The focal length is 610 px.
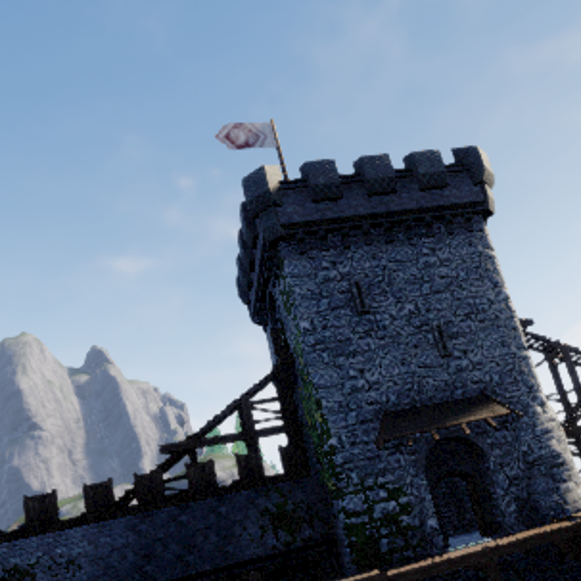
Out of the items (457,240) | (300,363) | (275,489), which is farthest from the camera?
(457,240)

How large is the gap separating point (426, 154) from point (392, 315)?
7.92 meters

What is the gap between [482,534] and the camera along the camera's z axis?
2386 cm

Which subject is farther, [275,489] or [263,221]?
[263,221]

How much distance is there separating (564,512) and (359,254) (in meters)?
13.6

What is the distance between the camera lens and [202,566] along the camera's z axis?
22.7 m

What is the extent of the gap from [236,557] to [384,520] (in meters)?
5.86

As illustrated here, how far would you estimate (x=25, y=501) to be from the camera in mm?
23492

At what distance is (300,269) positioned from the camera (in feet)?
86.7

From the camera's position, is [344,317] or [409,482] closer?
[409,482]

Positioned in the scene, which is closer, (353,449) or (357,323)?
(353,449)

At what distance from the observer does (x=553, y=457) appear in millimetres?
23895

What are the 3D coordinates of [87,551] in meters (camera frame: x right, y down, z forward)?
(-7.28, 9.54, 22.27)

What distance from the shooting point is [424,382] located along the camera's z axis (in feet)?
81.6

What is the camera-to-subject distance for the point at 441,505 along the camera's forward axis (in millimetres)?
30623

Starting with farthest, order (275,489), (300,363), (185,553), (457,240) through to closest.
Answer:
(457,240) → (300,363) → (275,489) → (185,553)

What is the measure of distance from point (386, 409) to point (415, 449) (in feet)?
6.44

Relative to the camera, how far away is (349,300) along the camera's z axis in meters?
26.1

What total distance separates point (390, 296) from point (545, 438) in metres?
8.80

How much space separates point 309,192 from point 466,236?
751 cm

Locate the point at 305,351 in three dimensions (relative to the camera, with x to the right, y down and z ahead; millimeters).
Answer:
(748, 2581, 25045)

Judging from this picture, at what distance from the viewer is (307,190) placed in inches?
1082

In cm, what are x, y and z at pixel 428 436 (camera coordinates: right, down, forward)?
(567, 592, 2396)
